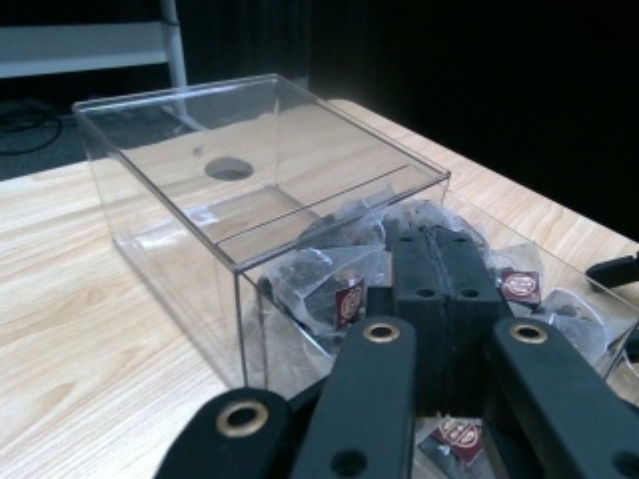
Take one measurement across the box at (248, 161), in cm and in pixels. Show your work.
Real size ≈ 18.4 cm
Opposite edges: (140, 274), (312, 96)
Size in the image = √((312 - 140)² + (274 - 96)²) = 248 px
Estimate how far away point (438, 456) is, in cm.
15.3
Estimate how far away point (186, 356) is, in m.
0.27
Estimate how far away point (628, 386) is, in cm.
30.9
